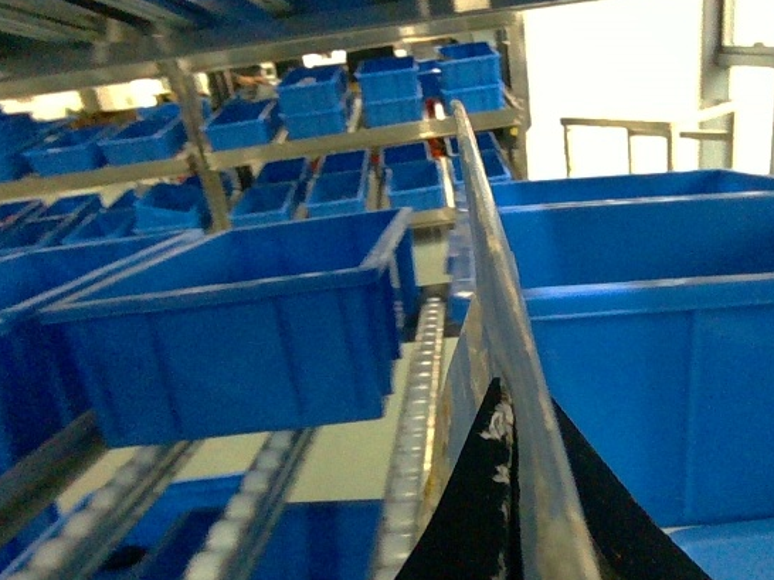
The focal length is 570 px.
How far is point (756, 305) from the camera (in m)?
0.337
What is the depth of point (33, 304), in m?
0.607
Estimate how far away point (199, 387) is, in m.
0.604
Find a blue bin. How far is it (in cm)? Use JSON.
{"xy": [282, 329], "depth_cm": 58.6}
